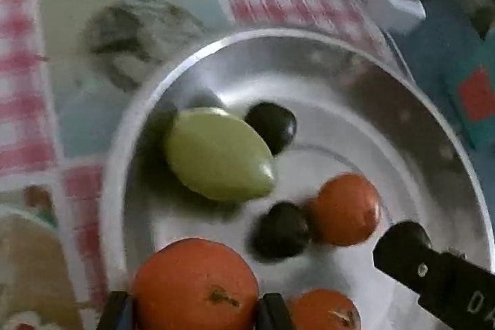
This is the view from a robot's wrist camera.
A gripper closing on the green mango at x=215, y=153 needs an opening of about 1.5in.
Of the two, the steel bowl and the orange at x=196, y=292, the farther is the steel bowl.
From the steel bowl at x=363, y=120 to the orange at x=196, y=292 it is 7.5in.
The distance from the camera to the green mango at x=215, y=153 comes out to 7.1in.
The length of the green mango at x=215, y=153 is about 2.1in.
